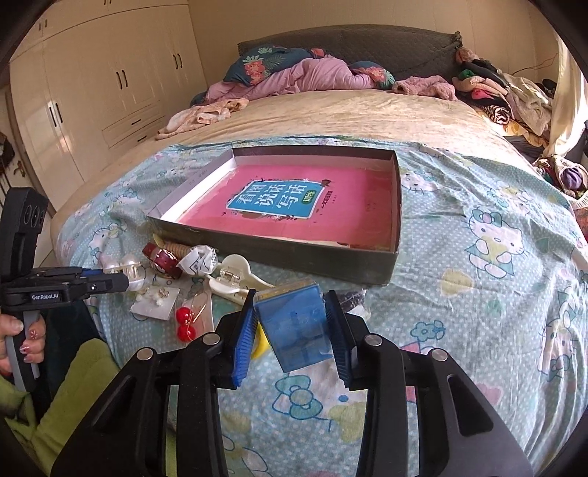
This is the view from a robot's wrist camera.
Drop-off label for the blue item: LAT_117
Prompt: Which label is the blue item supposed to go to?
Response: LAT_117

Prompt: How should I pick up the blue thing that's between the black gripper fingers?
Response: Grip its sides gently, without crushing it

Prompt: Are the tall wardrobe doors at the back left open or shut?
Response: Shut

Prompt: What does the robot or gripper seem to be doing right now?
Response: Picking up or moving a small item on the bed

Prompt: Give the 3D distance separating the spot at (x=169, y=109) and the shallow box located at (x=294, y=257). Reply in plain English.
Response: Roughly 2749mm in a straight line.

